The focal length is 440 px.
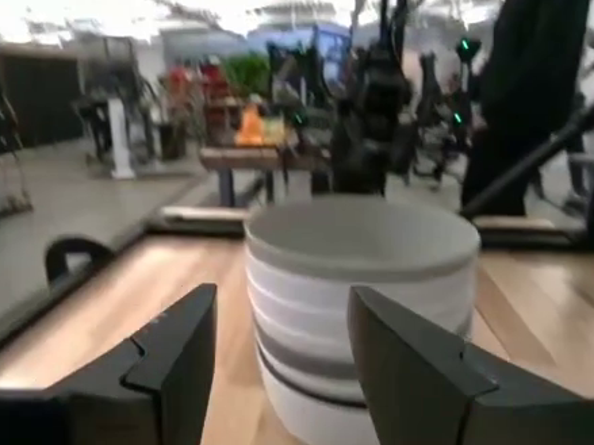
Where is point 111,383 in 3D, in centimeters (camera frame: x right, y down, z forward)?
(-2.6, 2.2, 5.8)

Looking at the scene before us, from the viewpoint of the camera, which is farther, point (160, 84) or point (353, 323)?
point (160, 84)

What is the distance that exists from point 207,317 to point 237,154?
5.618ft

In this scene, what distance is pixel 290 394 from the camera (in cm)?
29.5

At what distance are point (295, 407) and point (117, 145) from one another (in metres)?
5.680

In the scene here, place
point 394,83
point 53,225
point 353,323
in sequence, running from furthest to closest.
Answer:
1. point 53,225
2. point 394,83
3. point 353,323

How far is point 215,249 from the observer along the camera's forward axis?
71.5 cm

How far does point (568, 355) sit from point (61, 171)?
248.25 inches

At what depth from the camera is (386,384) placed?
0.086 metres

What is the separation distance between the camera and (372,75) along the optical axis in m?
0.559

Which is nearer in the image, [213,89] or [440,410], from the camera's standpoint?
[440,410]

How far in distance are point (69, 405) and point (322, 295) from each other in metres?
0.227

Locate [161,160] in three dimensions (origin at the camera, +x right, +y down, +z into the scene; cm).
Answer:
(-179.9, -82.7, 567.6)

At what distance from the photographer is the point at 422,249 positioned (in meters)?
0.357

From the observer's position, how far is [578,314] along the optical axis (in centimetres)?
52.9

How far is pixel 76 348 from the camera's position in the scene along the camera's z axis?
431 mm

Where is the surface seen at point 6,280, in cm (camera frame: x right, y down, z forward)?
(-186.6, 37.3, 260.9)

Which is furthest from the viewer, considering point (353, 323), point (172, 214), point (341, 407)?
point (172, 214)

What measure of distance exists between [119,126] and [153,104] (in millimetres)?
507

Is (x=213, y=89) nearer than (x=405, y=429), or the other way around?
(x=405, y=429)

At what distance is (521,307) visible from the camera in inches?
21.26

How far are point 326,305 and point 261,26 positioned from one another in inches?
214.22

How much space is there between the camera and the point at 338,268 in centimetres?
24.7
